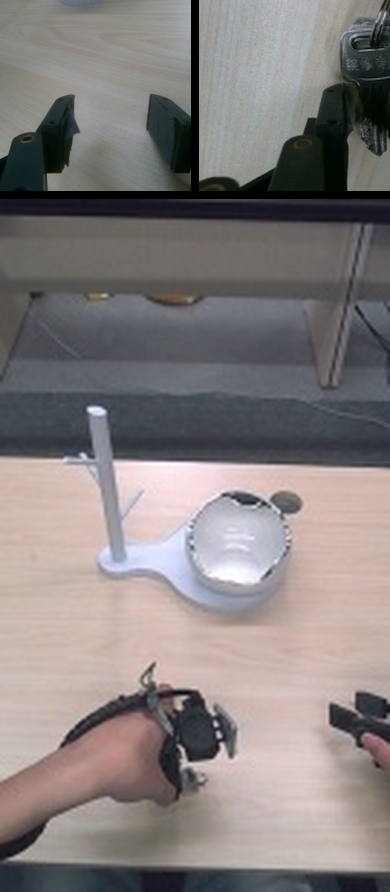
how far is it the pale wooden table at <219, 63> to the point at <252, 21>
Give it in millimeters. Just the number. 24
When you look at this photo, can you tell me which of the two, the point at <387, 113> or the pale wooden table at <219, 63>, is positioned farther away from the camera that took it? pale wooden table at <219, 63>
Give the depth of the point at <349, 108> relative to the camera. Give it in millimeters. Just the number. 89
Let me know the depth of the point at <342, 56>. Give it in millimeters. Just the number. 83
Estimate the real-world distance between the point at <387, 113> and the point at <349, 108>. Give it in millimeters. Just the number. 14
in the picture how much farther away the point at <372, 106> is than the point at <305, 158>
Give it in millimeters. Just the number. 22
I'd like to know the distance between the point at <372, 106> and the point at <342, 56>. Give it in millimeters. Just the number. 21
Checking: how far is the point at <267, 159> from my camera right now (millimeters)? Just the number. 127
